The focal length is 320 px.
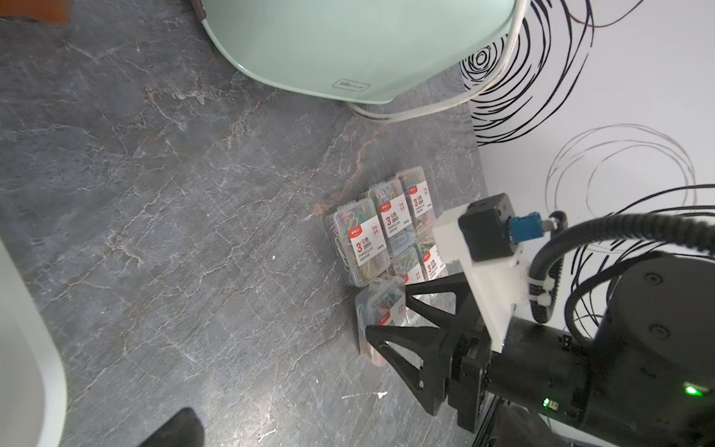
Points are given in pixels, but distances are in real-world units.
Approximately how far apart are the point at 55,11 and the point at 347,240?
220 millimetres

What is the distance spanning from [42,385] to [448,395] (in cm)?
21.8

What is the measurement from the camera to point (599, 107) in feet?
1.735

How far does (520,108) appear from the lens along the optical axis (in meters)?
0.595

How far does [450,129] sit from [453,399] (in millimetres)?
402

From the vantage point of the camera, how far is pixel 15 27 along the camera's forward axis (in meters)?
0.158

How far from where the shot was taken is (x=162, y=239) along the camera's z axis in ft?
0.631

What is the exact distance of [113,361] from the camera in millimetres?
165

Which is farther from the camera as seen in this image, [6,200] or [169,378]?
[169,378]

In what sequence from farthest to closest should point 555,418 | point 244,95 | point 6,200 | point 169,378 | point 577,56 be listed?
point 577,56
point 244,95
point 555,418
point 169,378
point 6,200

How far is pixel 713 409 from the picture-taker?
0.134 meters

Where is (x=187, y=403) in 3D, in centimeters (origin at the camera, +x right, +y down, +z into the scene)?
(-10.7, 10.6, 18.9)

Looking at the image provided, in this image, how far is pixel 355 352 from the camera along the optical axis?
0.984 ft

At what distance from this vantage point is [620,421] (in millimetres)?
180

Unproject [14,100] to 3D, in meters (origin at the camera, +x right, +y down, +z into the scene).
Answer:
(-0.169, -0.057, 0.154)

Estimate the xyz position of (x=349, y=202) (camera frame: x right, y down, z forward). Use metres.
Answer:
(-0.009, -0.019, 0.317)

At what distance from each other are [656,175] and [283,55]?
0.590 metres

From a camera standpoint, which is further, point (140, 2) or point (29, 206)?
point (140, 2)

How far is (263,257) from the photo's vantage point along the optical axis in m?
0.242

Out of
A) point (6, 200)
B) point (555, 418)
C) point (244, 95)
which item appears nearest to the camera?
point (6, 200)

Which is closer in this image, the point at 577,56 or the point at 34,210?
the point at 34,210

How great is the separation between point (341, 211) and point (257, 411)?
0.535 feet

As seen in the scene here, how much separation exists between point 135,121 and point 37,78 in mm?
43
